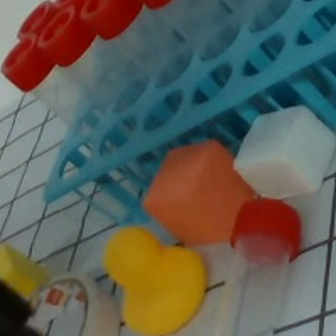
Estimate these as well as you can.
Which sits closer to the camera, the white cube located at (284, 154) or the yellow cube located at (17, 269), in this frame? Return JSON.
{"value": "white cube"}

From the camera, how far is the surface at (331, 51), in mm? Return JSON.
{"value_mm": 414}

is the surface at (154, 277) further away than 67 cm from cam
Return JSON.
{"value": false}

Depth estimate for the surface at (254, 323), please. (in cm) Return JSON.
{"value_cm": 40.9}

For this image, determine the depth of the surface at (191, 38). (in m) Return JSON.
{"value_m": 0.474}

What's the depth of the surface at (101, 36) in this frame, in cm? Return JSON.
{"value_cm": 47.8}

